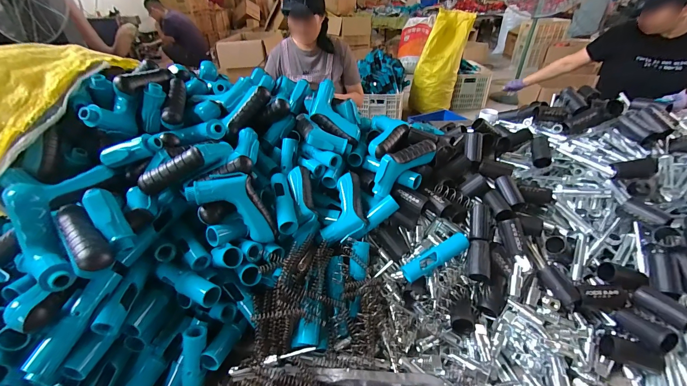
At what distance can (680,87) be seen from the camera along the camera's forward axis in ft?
4.26

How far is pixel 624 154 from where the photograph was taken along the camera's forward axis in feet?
1.97

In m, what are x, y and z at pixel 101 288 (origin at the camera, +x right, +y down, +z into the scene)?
(-0.308, 0.122, 0.387)

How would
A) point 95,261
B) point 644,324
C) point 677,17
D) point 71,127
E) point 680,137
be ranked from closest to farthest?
point 95,261, point 644,324, point 71,127, point 680,137, point 677,17

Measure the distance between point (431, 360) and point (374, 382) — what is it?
0.316ft

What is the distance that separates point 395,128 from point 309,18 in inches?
35.38

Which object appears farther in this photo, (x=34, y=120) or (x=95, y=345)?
(x=34, y=120)

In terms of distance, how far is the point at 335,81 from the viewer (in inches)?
55.95

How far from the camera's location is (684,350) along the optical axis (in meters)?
0.42

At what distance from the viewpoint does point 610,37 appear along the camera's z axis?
1334 millimetres

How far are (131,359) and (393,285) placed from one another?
40.4 cm

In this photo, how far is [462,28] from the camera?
7.617 feet

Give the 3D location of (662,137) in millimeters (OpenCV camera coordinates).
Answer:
(618, -107, 588)

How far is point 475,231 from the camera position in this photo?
0.54 metres

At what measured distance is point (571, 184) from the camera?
622mm

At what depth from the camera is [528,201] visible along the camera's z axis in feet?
2.07

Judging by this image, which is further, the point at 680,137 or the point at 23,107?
the point at 680,137

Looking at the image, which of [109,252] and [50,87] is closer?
[109,252]

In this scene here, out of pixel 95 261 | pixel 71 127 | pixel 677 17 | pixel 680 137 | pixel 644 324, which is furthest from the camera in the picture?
pixel 677 17

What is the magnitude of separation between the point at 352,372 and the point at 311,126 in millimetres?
416

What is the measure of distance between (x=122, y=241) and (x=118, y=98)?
292mm

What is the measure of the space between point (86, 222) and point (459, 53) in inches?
103.35

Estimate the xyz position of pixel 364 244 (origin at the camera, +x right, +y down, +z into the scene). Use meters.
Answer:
(0.036, 0.087, 0.512)
